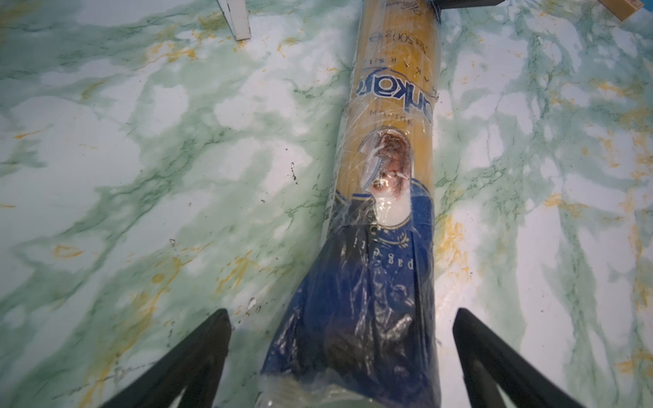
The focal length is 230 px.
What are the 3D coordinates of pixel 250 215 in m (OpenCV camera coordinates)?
(-0.054, 0.014, 0.135)

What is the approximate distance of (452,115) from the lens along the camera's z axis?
0.623 ft

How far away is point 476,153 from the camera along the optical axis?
0.593 ft

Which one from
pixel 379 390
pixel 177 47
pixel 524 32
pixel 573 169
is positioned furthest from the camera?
pixel 524 32

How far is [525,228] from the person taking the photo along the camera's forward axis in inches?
6.48

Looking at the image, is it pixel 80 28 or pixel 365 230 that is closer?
pixel 365 230

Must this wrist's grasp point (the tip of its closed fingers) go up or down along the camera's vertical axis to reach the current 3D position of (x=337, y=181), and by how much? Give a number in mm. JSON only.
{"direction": "up", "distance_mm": 55}

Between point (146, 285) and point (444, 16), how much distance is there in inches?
12.55

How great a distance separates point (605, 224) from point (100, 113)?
0.365 metres

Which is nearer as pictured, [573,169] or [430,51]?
[430,51]

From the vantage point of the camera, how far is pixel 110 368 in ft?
0.333

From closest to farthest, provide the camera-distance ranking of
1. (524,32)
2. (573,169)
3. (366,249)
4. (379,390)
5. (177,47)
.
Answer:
(379,390), (366,249), (177,47), (573,169), (524,32)

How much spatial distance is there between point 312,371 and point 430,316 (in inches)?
1.95

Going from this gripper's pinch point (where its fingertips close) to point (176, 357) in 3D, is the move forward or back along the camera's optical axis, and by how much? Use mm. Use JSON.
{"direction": "back", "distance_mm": 27}

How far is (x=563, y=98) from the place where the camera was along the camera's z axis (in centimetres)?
22.5

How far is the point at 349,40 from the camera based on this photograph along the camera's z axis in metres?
0.200

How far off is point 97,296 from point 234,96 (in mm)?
128

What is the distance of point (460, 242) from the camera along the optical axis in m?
0.152

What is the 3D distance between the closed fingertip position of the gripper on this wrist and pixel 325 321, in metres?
0.009

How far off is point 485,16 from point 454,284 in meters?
0.272

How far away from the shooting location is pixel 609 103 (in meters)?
0.237

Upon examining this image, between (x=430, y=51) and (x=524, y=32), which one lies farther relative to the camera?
(x=524, y=32)

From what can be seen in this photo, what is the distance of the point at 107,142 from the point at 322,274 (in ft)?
0.484

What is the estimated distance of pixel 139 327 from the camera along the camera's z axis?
0.108 m

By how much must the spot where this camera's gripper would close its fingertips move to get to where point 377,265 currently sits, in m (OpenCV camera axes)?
(0.016, -0.021, 0.002)

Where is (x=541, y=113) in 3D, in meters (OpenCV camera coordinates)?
(0.186, -0.065, 0.211)

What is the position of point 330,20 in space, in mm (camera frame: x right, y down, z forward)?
(-10, -141, 205)
